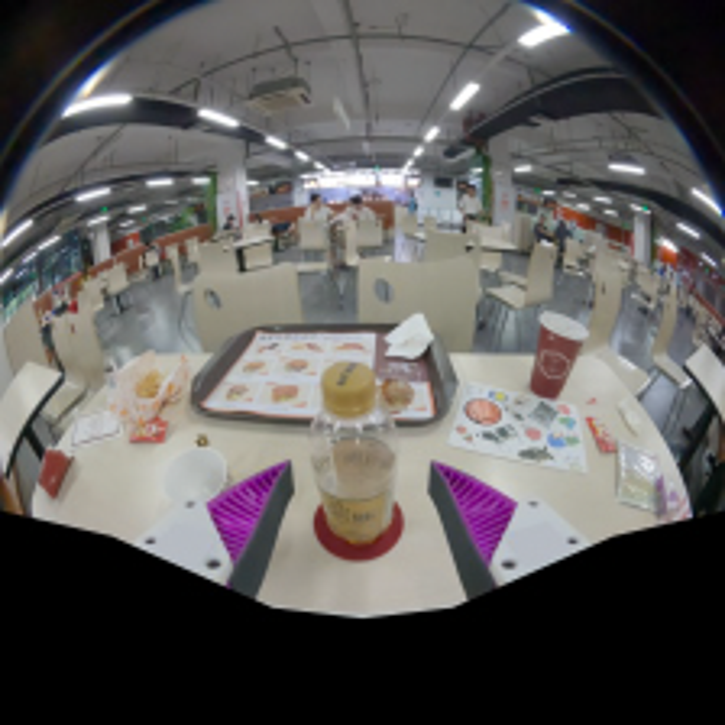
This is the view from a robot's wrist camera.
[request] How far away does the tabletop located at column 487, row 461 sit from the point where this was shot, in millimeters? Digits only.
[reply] 308
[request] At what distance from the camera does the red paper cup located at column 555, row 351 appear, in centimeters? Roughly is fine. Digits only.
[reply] 35
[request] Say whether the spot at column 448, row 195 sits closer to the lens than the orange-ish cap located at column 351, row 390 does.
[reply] no
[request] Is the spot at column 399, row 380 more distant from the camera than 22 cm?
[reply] yes
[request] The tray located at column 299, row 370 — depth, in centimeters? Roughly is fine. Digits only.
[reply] 47
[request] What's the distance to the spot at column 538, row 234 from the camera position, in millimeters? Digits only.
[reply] 5166
